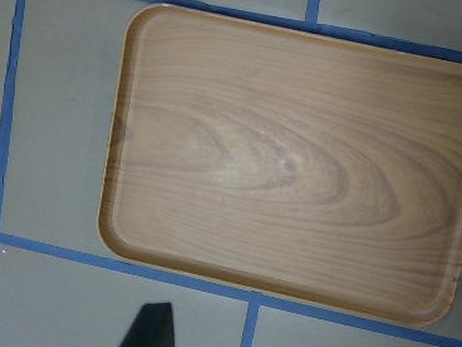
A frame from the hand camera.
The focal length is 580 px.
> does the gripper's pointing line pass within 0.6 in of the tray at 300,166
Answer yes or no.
no
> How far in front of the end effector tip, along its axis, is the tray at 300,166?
32.2 cm or so.
